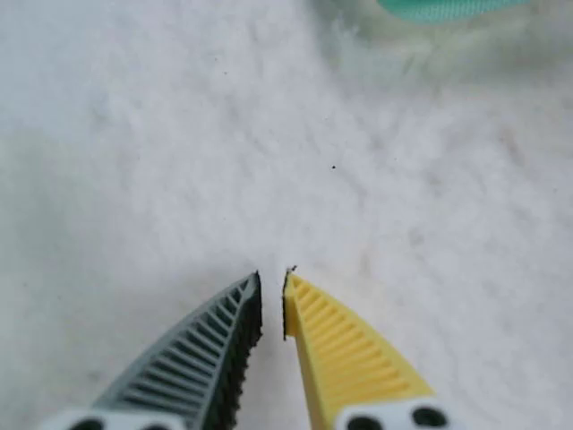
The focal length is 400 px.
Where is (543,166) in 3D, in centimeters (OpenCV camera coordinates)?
(8.8, -1.7, 13.9)

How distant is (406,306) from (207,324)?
69 millimetres

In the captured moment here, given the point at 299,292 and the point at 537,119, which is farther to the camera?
the point at 537,119

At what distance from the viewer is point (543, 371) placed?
128 mm

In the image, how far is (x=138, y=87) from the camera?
16.4cm

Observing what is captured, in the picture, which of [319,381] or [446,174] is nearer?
[319,381]

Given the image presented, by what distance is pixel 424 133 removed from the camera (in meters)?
0.146

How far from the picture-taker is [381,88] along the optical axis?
15.1 cm

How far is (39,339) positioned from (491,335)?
0.159 m

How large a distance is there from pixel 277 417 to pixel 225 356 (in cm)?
5.5

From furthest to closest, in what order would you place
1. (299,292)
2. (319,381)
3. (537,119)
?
1. (537,119)
2. (299,292)
3. (319,381)

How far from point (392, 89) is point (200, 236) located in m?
0.090

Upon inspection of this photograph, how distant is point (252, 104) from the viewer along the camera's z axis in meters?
0.157

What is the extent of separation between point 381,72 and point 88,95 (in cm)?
11.8

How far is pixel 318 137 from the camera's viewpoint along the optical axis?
5.94 inches

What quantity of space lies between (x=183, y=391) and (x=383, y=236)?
8.5 centimetres

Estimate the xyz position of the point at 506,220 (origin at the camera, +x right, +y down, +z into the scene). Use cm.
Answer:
(7.4, 0.2, 13.8)

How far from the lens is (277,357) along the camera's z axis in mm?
139

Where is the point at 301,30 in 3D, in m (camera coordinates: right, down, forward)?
(0.005, -0.073, 0.159)

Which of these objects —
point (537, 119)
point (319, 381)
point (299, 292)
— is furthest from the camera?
point (537, 119)

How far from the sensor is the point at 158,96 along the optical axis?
16.2cm

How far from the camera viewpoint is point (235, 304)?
4.43 inches

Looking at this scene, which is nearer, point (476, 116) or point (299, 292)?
point (299, 292)
